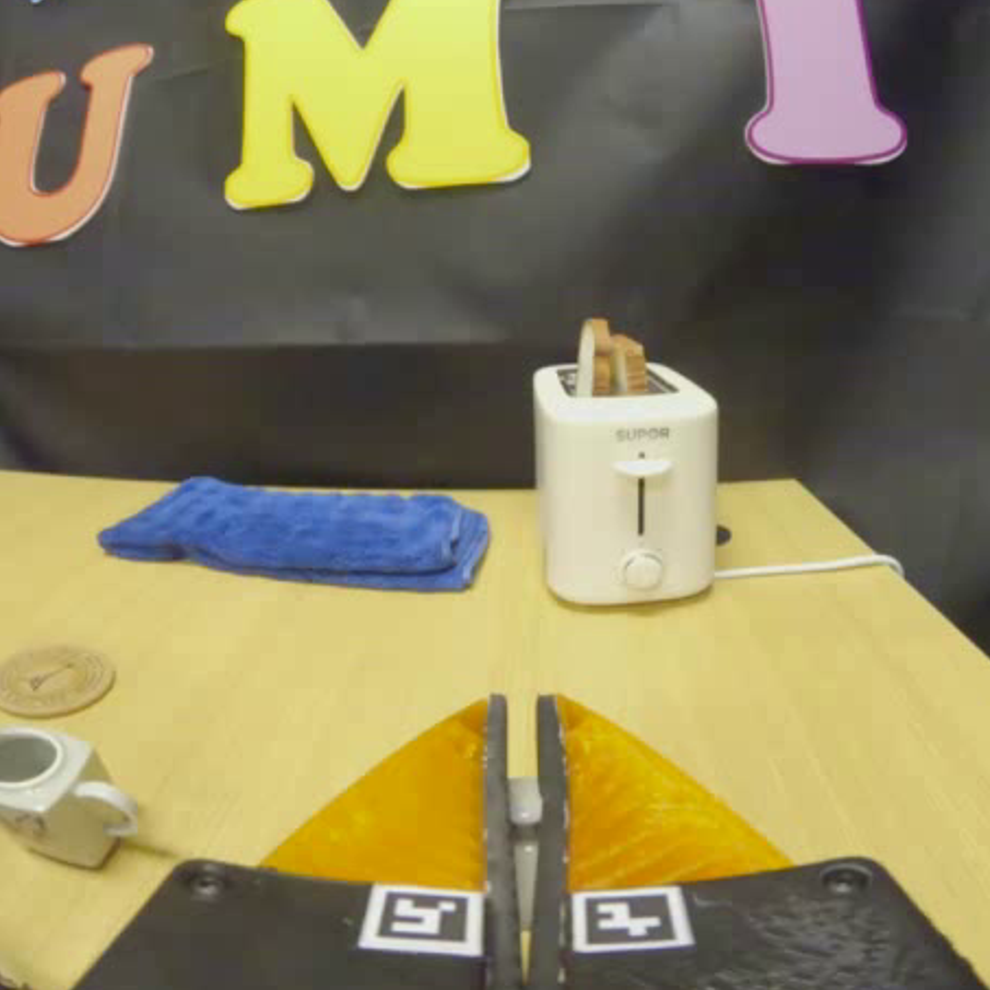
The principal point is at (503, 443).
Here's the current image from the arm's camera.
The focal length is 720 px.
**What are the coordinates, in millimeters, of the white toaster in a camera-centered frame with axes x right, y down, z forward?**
(78, 3, 467)

